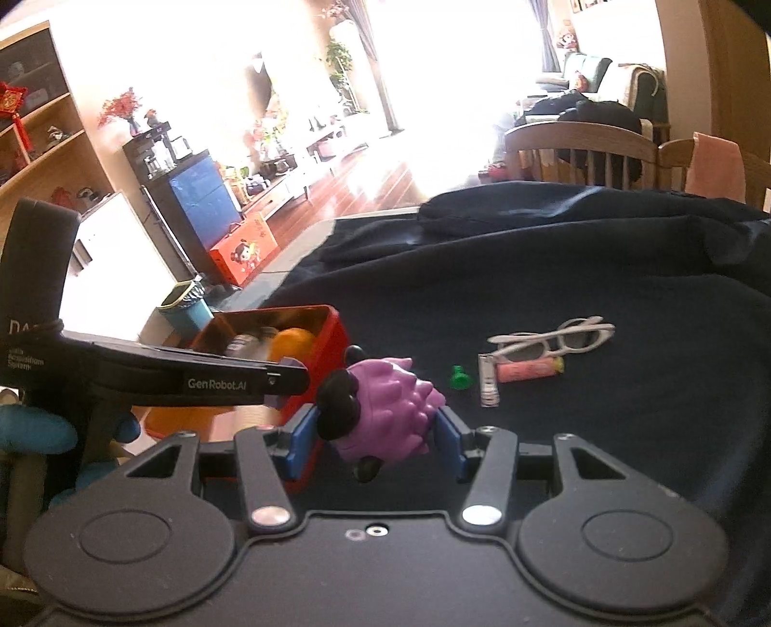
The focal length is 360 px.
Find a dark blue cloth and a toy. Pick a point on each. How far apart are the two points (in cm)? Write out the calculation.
Dark blue cloth: at (675, 397), depth ~ 22.9 cm
Toy: at (376, 410), depth ~ 12.8 cm
Gap across the image ~ 25.9 cm
Depth gap = 22.9 - 12.8 = 10.1 cm
Straight-line distance = sqrt(gap across the image**2 + depth gap**2) = sqrt(25.9**2 + 10.1**2) = 27.8 cm
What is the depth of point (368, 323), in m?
0.419
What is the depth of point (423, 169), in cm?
302.3
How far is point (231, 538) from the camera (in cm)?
4.8
